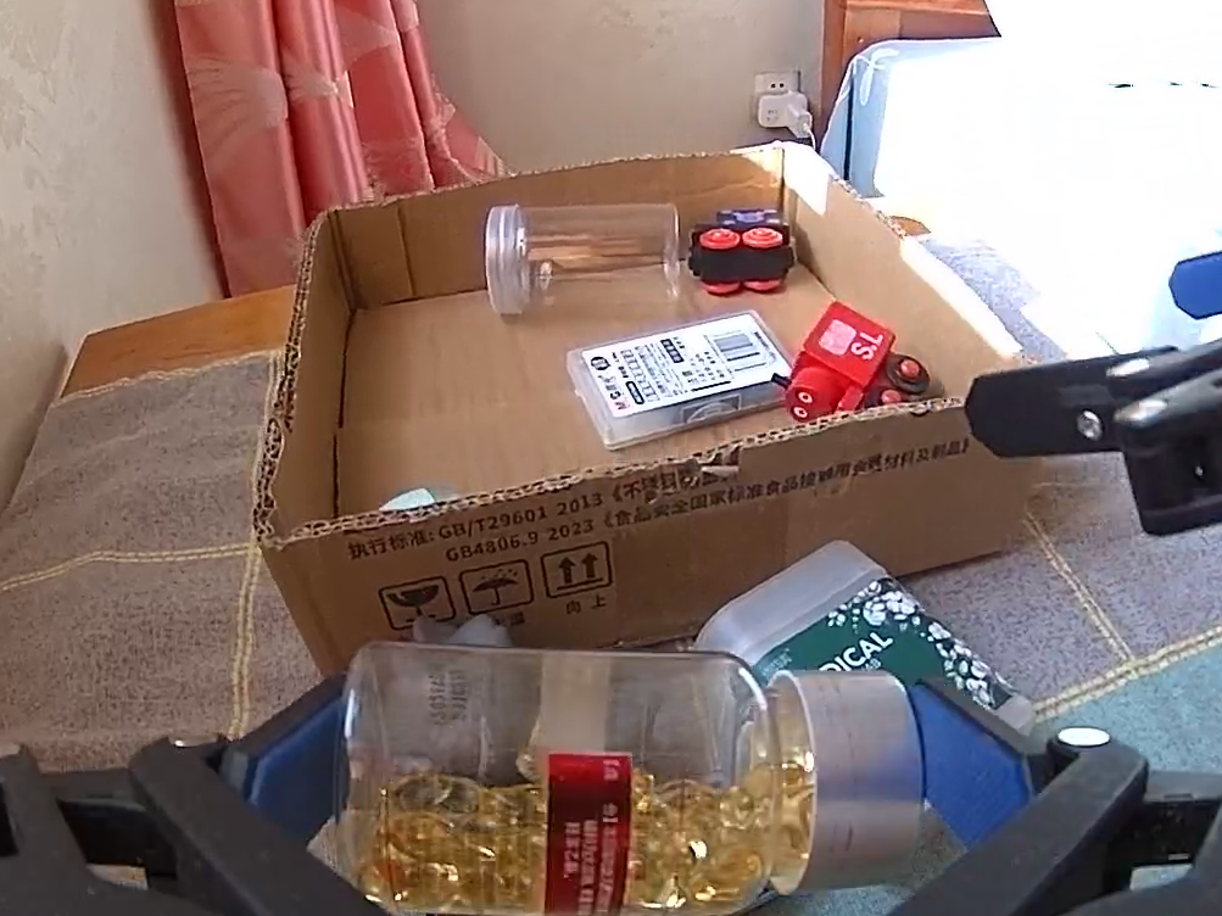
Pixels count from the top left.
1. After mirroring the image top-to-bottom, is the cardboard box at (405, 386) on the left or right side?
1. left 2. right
1. left
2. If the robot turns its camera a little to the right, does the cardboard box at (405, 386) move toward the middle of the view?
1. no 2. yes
1. no
